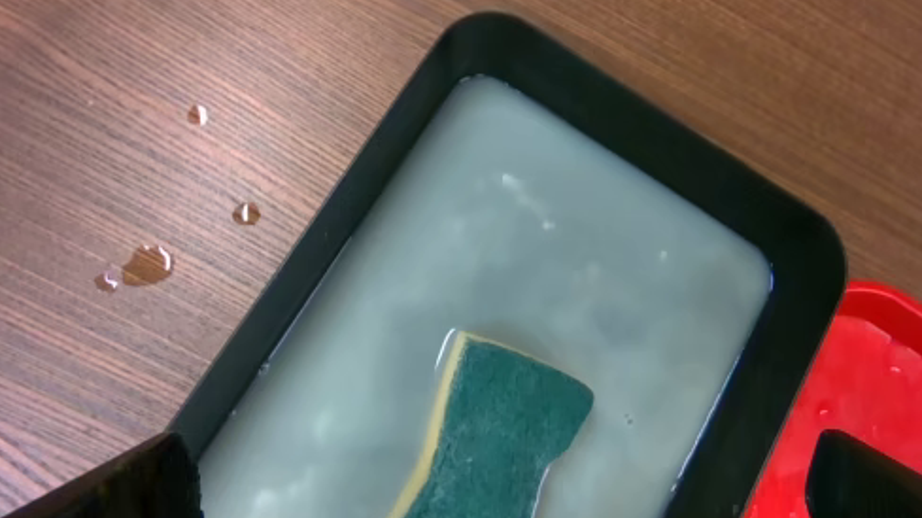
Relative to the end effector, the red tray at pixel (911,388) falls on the right.
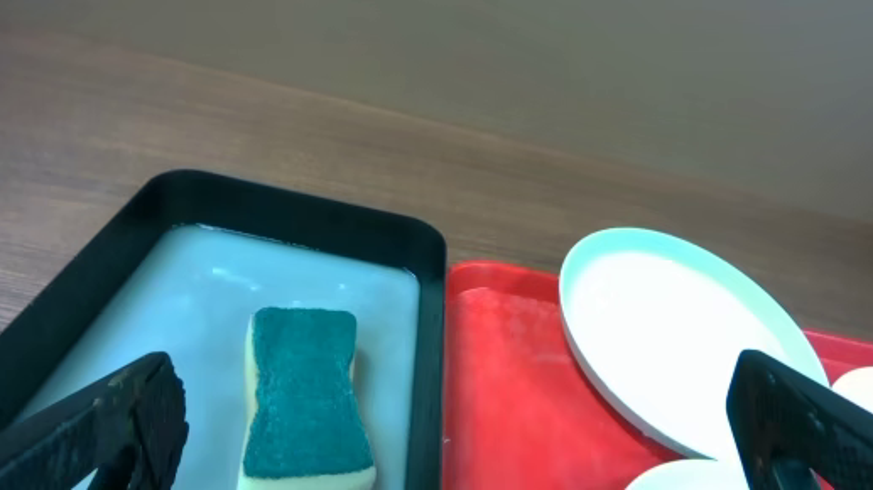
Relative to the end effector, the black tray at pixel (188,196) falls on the left.
